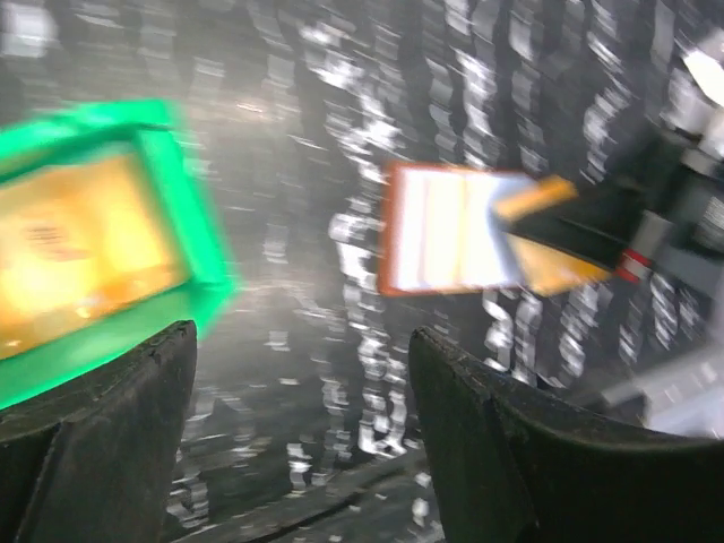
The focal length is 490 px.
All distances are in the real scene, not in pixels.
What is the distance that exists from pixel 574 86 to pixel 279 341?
1.172 feet

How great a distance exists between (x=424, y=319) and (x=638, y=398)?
358 millimetres

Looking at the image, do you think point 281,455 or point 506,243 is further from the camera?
point 506,243

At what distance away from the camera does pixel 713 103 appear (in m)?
0.341

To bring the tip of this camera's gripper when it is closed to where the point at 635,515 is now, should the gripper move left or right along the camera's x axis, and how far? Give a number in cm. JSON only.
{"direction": "right", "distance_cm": 4.7}

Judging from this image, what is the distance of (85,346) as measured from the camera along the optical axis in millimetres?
259

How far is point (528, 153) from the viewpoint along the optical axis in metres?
0.457

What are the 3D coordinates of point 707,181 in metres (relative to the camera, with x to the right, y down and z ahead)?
(0.220, -0.058, 0.337)

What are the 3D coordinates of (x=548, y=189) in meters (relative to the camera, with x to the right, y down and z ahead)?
(0.171, -0.076, 0.474)

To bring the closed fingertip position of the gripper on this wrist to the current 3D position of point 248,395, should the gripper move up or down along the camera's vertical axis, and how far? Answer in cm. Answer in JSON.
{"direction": "down", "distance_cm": 7.1}

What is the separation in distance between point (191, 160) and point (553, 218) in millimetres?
270

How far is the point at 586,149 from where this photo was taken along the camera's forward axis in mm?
497

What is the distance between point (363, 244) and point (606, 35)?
32.1cm

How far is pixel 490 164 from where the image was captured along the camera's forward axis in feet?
1.427

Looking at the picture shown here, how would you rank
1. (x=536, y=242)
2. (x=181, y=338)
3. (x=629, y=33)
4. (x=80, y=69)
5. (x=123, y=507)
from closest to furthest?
(x=123, y=507)
(x=181, y=338)
(x=80, y=69)
(x=536, y=242)
(x=629, y=33)

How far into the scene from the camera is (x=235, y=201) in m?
0.322

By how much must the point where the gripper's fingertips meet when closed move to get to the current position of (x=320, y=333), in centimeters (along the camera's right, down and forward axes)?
(-1.3, 2.8, 22.6)

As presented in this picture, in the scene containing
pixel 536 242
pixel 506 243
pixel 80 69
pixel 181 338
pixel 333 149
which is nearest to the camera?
pixel 181 338

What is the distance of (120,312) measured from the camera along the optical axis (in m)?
0.280

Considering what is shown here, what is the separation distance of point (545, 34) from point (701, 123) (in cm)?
16.4

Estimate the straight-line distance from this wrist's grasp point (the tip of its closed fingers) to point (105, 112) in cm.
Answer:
15.1

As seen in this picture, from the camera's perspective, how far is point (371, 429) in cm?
41.6

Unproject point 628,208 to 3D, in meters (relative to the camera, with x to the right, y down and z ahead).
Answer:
(0.185, -0.044, 0.364)

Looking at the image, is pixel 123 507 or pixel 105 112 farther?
pixel 105 112

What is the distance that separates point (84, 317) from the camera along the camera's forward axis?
0.882 feet

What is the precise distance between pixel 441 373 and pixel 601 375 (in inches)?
21.13

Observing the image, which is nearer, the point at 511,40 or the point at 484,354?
the point at 511,40
